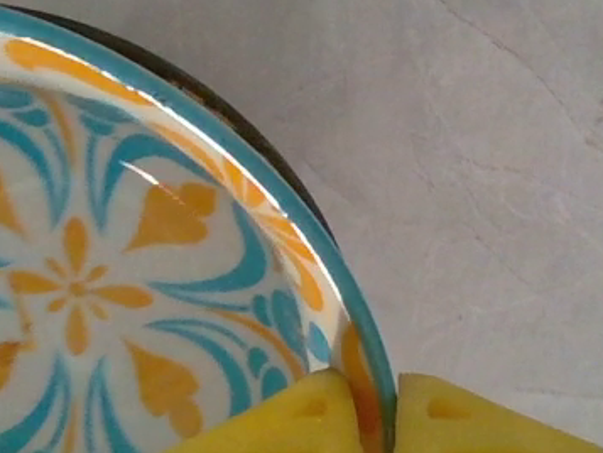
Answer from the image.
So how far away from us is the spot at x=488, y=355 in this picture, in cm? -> It's roughly 18.2 centimeters from the lens.
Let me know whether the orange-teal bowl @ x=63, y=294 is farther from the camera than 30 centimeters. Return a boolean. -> False
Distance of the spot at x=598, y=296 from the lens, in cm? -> That's 17.8 centimeters.
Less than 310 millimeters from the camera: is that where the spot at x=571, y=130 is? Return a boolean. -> True
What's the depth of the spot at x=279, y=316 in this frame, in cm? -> 12.1 centimeters, roughly.
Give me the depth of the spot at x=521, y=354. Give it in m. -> It's about 0.182 meters away.
